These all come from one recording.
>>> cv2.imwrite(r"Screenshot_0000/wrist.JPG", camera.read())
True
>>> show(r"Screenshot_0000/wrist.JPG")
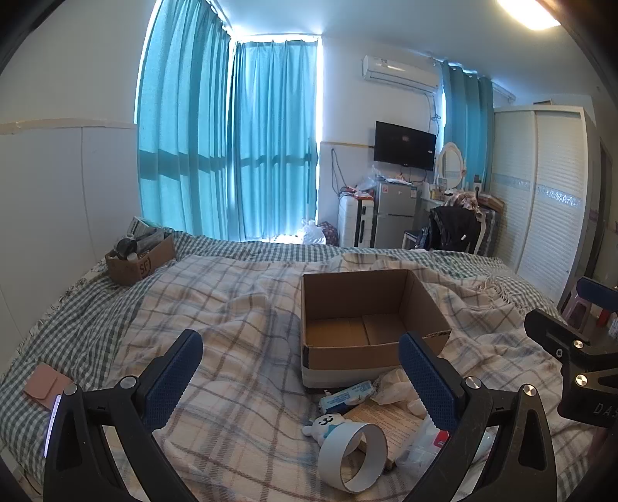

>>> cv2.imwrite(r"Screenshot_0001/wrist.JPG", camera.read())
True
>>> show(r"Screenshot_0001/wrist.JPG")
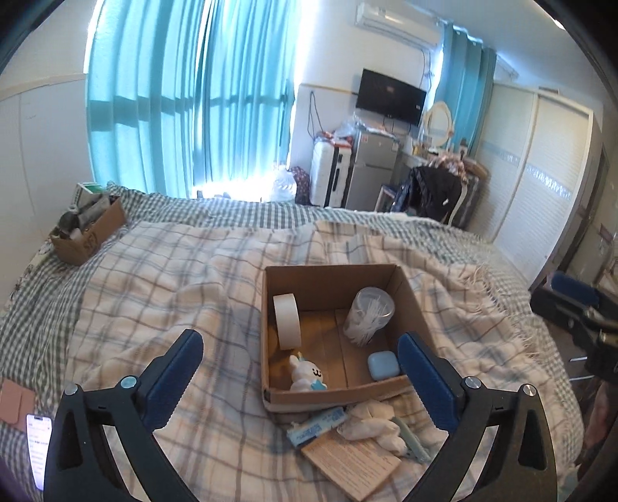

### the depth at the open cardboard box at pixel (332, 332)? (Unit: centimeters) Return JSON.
{"estimate_cm": 39.1}

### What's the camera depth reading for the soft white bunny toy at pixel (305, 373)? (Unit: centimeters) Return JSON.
{"estimate_cm": 28.7}

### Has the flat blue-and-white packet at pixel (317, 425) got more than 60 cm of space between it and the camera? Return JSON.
{"estimate": false}

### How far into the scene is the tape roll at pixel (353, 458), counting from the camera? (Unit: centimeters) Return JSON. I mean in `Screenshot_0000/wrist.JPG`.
{"estimate_cm": 21.4}

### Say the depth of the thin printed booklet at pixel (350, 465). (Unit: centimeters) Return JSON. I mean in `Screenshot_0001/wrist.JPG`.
{"estimate_cm": 20.1}

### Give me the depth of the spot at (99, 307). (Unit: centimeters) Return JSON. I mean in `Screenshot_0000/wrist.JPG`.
{"estimate_cm": 44.3}

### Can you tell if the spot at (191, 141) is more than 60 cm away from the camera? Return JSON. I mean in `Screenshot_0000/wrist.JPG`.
{"estimate": true}

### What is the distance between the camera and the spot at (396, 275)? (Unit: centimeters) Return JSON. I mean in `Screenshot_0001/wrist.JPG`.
{"estimate_cm": 37.0}

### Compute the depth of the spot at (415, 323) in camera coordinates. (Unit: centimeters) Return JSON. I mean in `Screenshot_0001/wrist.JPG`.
{"estimate_cm": 30.9}

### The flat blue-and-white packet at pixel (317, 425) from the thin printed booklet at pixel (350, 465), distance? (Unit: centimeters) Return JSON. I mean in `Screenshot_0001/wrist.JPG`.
{"estimate_cm": 7.0}

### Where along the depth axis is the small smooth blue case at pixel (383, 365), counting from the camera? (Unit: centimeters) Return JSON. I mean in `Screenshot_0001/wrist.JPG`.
{"estimate_cm": 32.6}

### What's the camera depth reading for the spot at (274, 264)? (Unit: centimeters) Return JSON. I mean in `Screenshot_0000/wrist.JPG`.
{"estimate_cm": 67.6}

